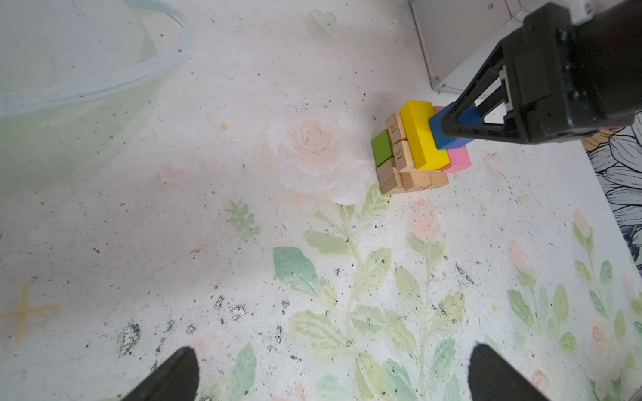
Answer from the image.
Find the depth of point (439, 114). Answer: about 9.9 inches
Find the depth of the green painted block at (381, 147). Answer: about 12.3 inches
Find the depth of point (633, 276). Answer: about 18.4 inches
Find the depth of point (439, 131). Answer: about 10.0 inches
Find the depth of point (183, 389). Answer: about 3.4 inches
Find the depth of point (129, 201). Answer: about 8.8 inches
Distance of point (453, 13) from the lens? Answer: about 14.3 inches
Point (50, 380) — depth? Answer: about 7.2 inches
